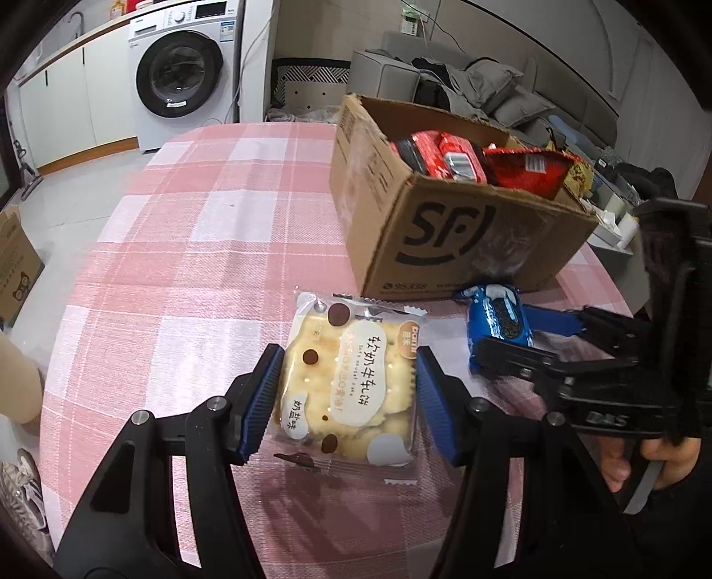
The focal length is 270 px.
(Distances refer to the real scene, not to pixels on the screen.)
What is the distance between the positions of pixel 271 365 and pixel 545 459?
0.319 feet

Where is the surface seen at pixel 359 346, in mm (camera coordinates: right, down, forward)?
(3, 27, 110)

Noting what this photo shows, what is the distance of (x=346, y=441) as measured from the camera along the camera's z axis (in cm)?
9.2

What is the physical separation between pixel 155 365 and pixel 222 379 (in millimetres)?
54

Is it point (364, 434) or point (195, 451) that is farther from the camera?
point (364, 434)

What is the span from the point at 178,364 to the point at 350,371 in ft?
0.435

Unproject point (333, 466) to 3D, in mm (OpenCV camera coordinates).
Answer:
(-7, 74, 92)

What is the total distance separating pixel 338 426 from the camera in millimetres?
94

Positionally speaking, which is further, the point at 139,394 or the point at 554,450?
the point at 139,394

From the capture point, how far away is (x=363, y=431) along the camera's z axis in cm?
9.3

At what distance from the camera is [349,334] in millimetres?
113

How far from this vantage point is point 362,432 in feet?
0.305

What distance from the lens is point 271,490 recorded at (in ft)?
0.376

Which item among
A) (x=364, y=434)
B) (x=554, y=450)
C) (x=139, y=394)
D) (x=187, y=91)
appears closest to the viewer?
(x=554, y=450)

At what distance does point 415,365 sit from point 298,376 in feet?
0.154

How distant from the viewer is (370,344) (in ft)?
0.363

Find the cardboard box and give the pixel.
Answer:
(450, 232)

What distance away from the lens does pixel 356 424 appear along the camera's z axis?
9.4 centimetres
